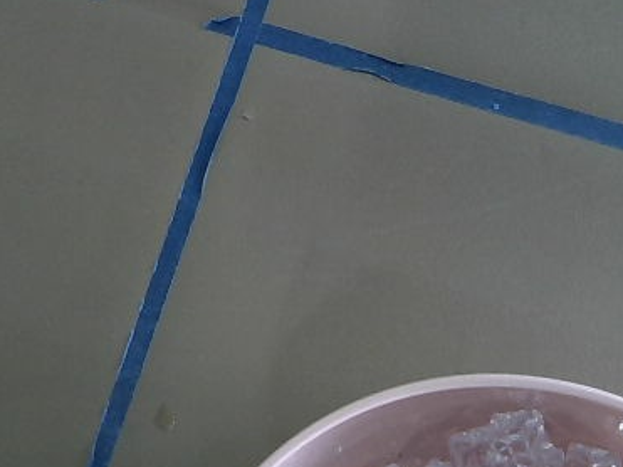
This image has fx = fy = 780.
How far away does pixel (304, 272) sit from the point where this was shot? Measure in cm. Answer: 33.6cm
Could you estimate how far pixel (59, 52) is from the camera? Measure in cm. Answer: 36.2cm
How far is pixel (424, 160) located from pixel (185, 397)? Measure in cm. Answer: 14.6cm
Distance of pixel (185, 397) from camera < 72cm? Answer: yes
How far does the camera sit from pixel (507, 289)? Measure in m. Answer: 0.321m
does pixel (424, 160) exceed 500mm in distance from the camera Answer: no
